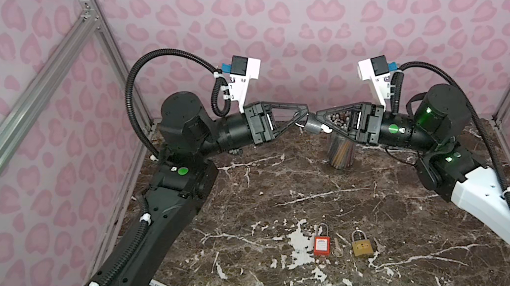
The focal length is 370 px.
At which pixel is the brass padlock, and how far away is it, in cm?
(362, 246), 92.9 cm
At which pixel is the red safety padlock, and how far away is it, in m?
(322, 245), 0.925 m
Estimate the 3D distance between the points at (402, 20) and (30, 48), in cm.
87.7
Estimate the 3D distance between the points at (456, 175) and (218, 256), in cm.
62.6
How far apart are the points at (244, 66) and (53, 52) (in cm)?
52.4
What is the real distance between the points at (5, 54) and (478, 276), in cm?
111.6
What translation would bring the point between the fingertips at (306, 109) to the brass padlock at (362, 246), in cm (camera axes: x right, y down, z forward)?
14.3, 31.2, 30.7
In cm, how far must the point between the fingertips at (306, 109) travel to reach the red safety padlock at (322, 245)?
43.5
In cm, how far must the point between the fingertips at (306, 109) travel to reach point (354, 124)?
8.7
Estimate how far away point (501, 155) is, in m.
1.136
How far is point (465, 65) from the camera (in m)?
1.115
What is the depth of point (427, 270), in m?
0.901
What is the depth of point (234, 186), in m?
1.063
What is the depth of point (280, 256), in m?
0.929
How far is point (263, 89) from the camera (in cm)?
117.7
